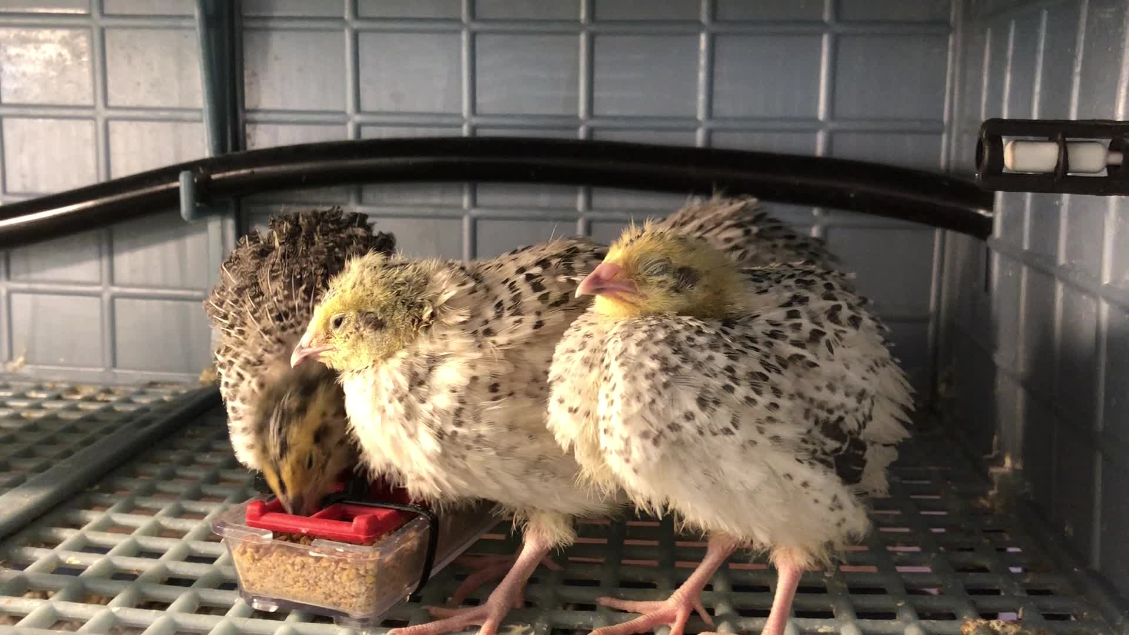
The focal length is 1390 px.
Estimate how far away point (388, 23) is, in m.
0.572
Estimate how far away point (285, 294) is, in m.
0.449
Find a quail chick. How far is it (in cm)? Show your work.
Position in the image: (266, 341)
Edge pixels: (283, 504), (288, 215)
Size in pixels = √((288 − 283)² + (504 − 215)²) = 289 px
Actual size ≈ 9.2 cm
Distance = focal length × actual size / size in pixels = 1390 × 9.2 / 289 = 44.2 cm
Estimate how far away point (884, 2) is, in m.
0.546
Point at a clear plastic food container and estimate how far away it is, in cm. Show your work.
Position in the image: (341, 554)
Edge pixels: (233, 561), (497, 520)
Size in pixels = √((497 − 233)² + (561 − 520)²) = 267 px
Actual size ≈ 7.5 cm
Distance = focal length × actual size / size in pixels = 1390 × 7.5 / 267 = 39.0 cm
